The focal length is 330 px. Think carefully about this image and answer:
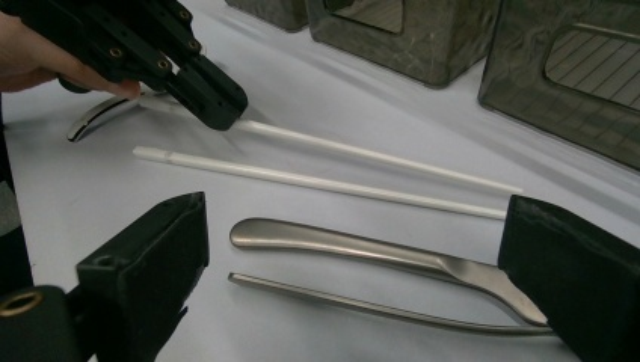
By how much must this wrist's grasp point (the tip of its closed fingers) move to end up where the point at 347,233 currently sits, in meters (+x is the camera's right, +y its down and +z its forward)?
(0.006, 0.018, 0.057)

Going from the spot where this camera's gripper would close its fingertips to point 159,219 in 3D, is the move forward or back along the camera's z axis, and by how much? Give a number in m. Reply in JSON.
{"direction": "back", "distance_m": 0.041}

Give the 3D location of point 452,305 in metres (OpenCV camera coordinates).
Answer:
(0.056, 0.052, 0.137)

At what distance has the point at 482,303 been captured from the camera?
13.6 centimetres

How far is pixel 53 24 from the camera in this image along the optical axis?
0.159 meters

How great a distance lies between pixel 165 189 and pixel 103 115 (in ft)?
0.431

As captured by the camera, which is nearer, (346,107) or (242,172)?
(242,172)

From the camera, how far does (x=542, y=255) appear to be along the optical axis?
76 mm

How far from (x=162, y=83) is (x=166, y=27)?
0.128 feet

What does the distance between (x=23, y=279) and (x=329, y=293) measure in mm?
184

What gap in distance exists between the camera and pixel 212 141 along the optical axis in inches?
9.30

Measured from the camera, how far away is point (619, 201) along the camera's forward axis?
0.155 m

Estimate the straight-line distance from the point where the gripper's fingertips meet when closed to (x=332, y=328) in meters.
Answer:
0.061

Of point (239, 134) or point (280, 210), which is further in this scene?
point (239, 134)

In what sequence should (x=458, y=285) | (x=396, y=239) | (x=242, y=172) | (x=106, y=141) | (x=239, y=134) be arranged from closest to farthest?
(x=458, y=285) → (x=396, y=239) → (x=242, y=172) → (x=239, y=134) → (x=106, y=141)

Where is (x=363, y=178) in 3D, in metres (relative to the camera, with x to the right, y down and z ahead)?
(0.026, -0.002, 0.190)

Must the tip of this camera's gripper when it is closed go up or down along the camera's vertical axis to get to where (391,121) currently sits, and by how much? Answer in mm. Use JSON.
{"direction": "up", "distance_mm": 48}

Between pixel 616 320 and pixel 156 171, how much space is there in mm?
238

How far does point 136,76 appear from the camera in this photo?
0.176m

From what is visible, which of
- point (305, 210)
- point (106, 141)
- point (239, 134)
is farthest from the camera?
point (106, 141)

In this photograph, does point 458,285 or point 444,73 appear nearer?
point 458,285

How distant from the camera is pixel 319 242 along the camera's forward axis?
165 millimetres

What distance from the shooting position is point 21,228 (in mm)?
225

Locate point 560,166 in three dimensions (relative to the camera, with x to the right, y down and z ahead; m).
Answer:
(0.129, -0.008, 0.173)

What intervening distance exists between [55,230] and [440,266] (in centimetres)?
22.9

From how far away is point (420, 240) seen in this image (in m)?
0.159

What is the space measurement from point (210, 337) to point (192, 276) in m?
0.085
